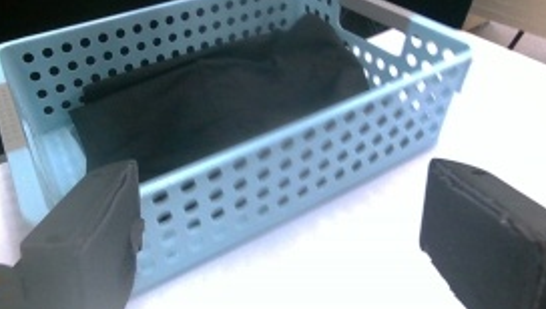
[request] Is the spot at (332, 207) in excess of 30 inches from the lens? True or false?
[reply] False.
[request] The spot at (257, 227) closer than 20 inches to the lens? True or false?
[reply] True.
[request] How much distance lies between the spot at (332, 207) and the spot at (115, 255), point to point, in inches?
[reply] Approximately 9.1 inches.
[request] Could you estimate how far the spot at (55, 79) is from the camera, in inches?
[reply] Approximately 13.5 inches.
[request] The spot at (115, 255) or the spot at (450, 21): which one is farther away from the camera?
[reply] The spot at (450, 21).
